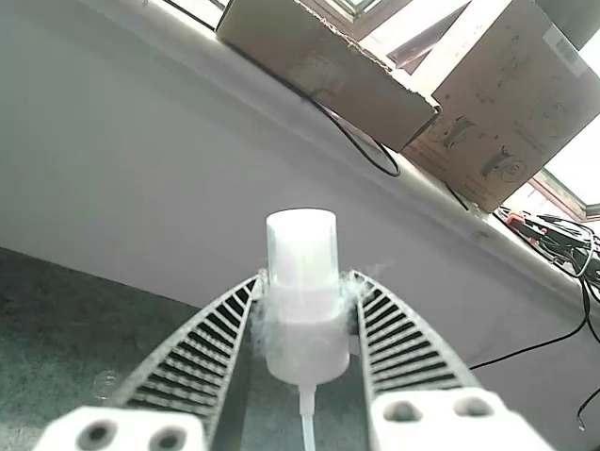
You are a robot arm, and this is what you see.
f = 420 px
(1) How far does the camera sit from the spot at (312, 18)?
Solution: 0.318 metres.
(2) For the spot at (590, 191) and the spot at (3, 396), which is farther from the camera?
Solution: The spot at (590, 191).
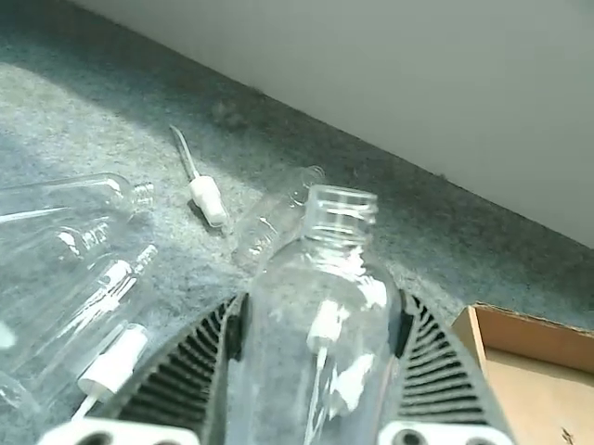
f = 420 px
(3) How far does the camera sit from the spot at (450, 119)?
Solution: 0.450 metres.
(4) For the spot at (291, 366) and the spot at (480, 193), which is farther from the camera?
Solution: The spot at (480, 193).
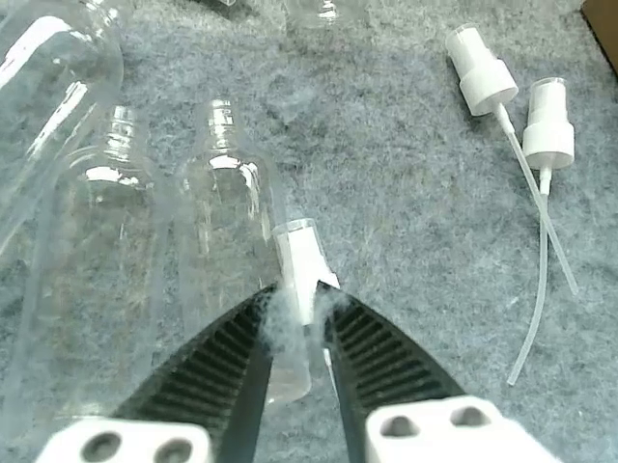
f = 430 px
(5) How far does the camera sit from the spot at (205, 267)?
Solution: 0.180 metres.
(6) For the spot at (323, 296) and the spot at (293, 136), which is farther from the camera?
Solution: The spot at (293, 136).
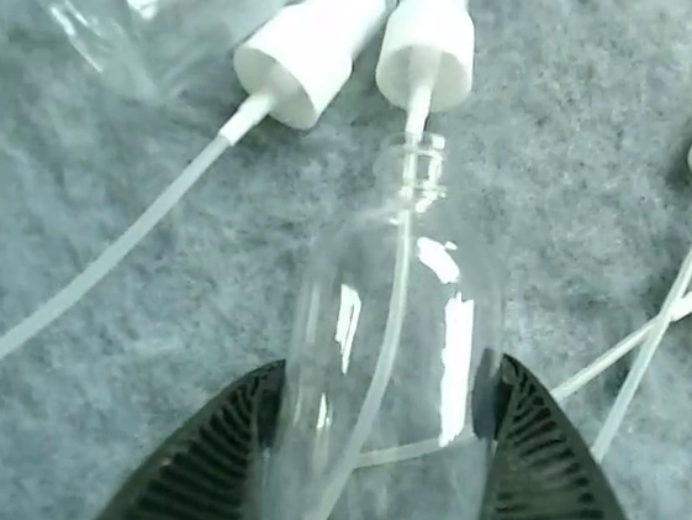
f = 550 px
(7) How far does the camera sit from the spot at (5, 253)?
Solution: 0.123 metres.
